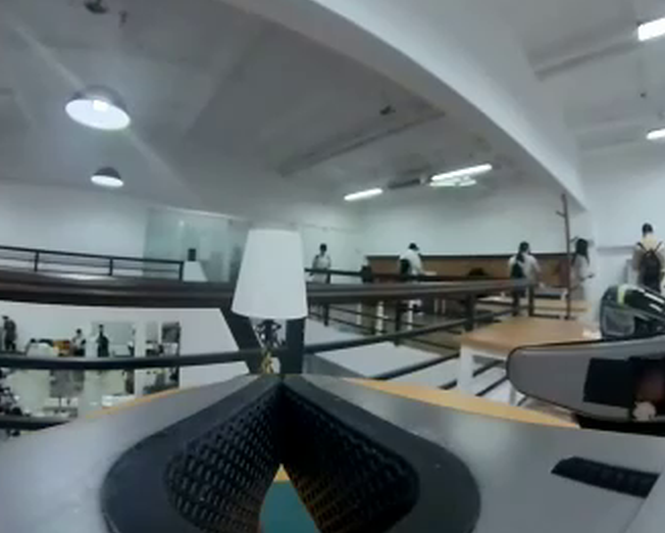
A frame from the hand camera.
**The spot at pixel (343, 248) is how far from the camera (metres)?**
Approx. 6.95 metres.

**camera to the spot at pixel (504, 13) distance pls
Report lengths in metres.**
Approx. 2.53 metres.

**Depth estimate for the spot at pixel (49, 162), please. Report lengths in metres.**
Approx. 3.48 metres.

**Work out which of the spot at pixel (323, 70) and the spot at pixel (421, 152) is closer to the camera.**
The spot at pixel (323, 70).

